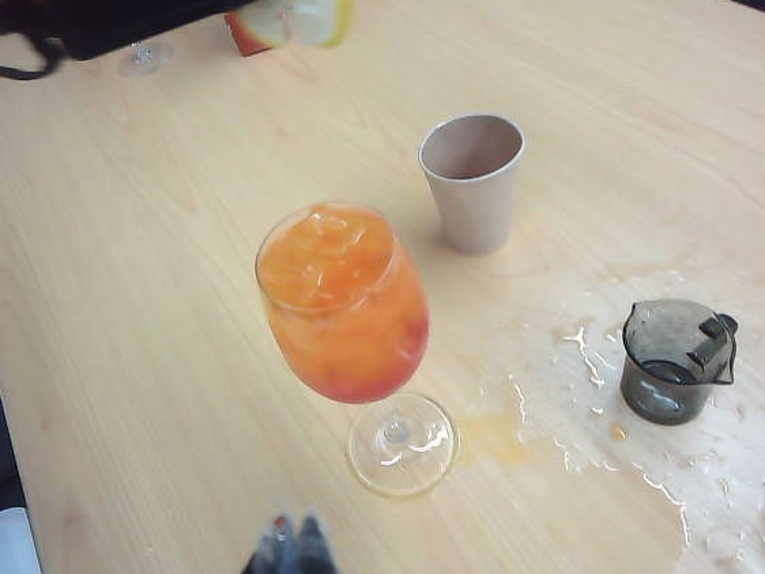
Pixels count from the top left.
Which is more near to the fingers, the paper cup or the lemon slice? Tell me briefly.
The nearer one: the lemon slice.
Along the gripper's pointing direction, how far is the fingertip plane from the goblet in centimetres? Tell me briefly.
15.0 cm from the fingertips.
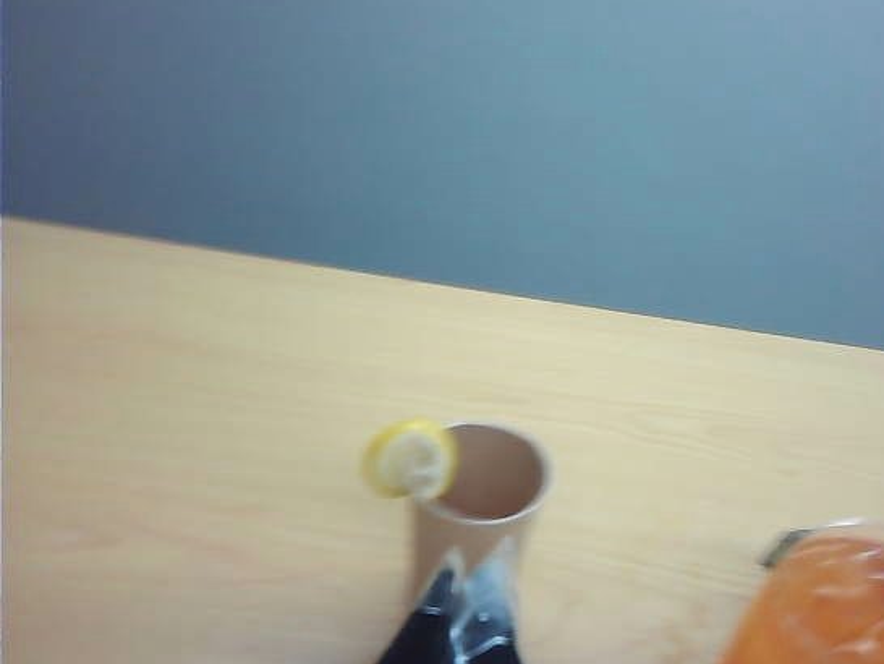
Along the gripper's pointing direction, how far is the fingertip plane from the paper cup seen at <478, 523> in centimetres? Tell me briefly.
18.4 cm from the fingertips.
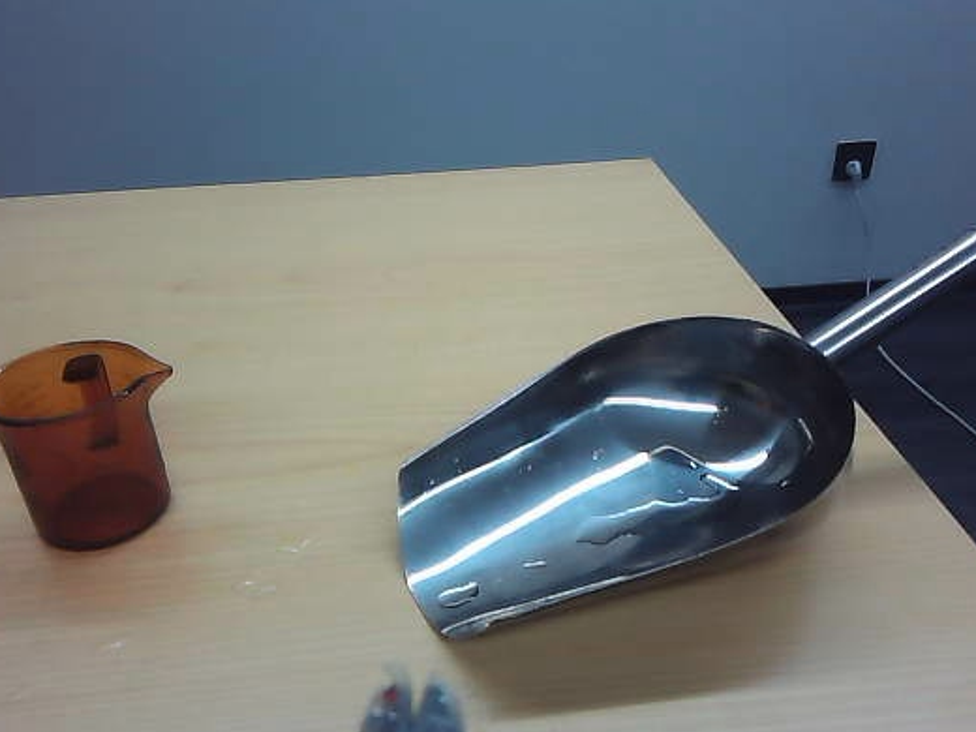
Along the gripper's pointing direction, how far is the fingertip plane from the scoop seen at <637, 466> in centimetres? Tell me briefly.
19.7 cm from the fingertips.
